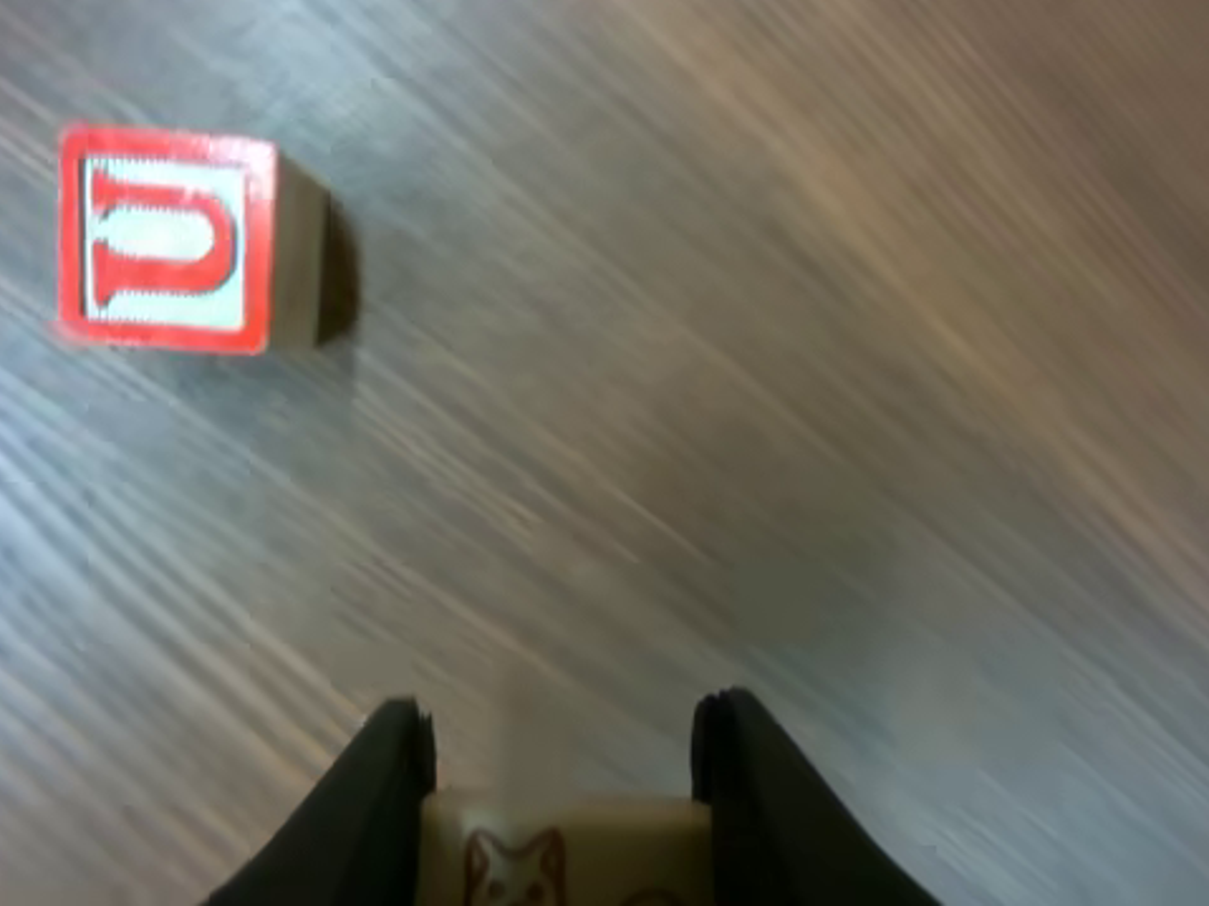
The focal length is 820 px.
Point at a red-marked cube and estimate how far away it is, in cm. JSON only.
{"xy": [195, 215], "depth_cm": 11.4}
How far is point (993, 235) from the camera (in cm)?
15.4
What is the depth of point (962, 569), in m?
0.163
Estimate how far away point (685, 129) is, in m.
0.147
